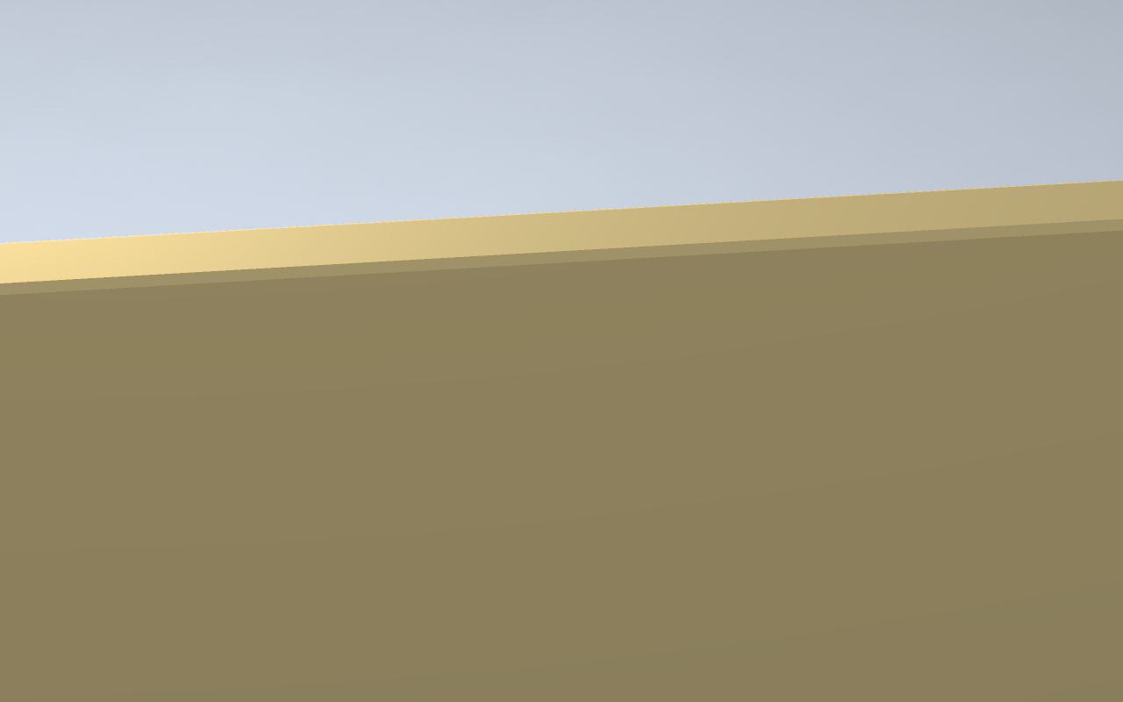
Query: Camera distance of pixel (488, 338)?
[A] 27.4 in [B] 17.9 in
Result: B
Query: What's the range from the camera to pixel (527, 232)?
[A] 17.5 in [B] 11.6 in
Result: A
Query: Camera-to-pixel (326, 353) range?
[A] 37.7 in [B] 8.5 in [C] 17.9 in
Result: C
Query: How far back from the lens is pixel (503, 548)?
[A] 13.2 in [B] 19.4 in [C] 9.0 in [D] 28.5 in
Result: B
